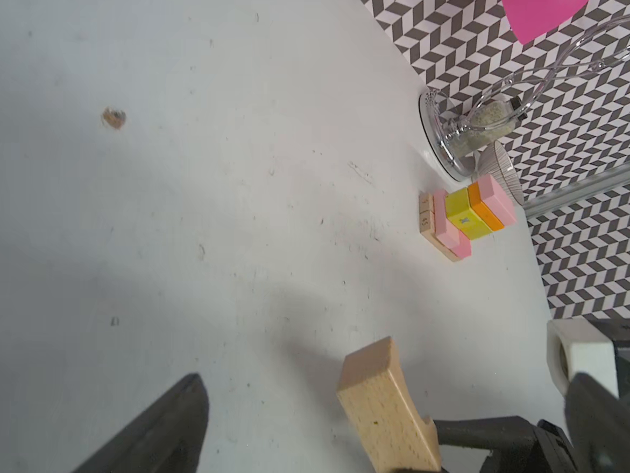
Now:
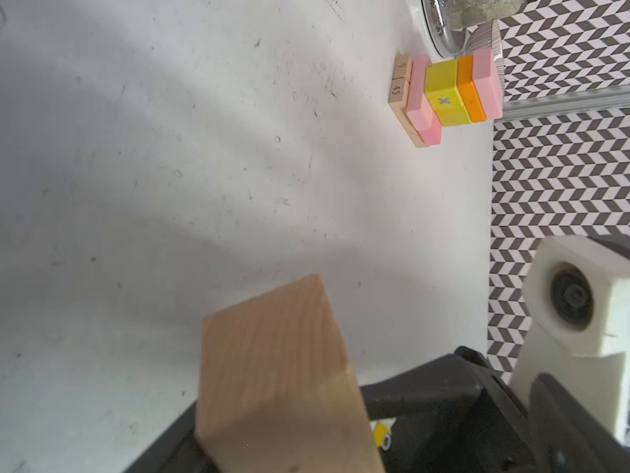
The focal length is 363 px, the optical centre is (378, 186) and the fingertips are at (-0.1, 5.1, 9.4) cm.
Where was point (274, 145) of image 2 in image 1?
[342, 287]
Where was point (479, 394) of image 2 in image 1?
[532, 446]
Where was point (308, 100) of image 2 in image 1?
[359, 248]
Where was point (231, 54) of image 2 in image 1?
[307, 233]
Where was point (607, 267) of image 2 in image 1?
[574, 337]
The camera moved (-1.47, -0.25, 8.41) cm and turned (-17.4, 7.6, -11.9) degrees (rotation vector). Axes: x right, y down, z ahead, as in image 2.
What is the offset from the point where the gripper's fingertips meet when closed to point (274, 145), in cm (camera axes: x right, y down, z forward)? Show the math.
Match in image 1: (342, 287)
Lens distortion: small, but non-square pixels can throw off triangulation
Depth ≈ 20.1 cm
Right of the camera ≈ -5.8 cm
Down from the camera ≈ -2.1 cm
From the fingertips = (right, down, depth) − fingertips = (-5.8, -2.1, 20.1) − (-0.1, 5.1, 9.4) = (-5.7, -7.2, 10.7) cm
Between the fingers? no
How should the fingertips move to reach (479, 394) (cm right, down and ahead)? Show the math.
Match in image 1: (532, 446)
Lens distortion: small
With the camera's turn undone = (532, 446) rotated by (17.4, -7.6, 11.9) degrees = (424, 316)
Parallax in y = 316 − 394 = -78 px
Pixels from centre = 316 − 186 = 130 px
Depth = (focal length × move down − pixels from centre × move ahead) ÷ parallax = (363 × (-0.25) − 130 × 8.41) ÷ (-78) = (-90.75 − 1093.3) ÷ (-78) = -1184.05 ÷ (-78) = 15.2 cm
Right of the camera ≈ 4.1 cm
Down from the camera ≈ 8.1 cm
From the fingertips = (right, down, depth) − fingertips = (4.1, 8.1, 15.2) − (-0.1, 5.1, 9.4) = (4.2, 3.0, 5.8) cm
Between the fingers? no
